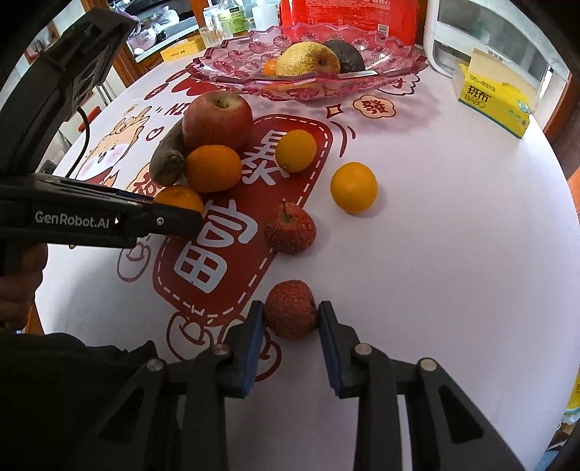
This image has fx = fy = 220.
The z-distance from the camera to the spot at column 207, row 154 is 14.1 centimetres.
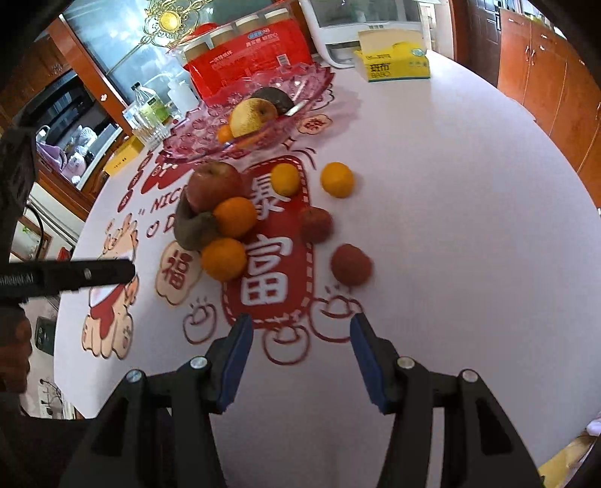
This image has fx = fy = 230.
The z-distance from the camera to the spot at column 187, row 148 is 30.0 centimetres.
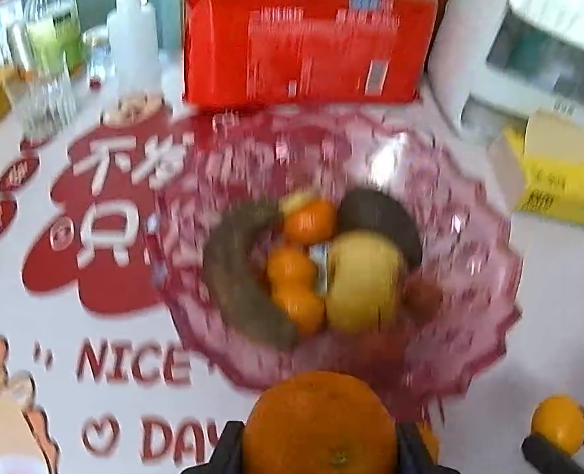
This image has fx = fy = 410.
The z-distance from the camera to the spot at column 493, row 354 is 23.1 centimetres.
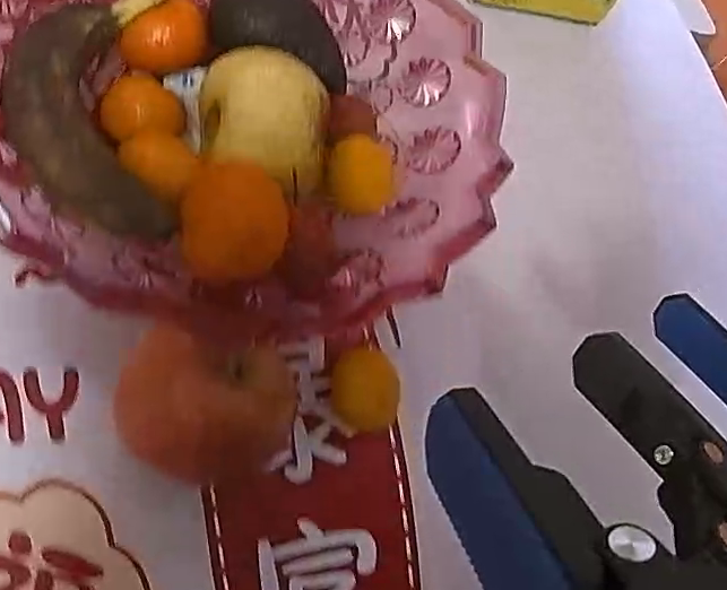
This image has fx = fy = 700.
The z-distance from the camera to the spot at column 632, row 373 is 18.0 centimetres.
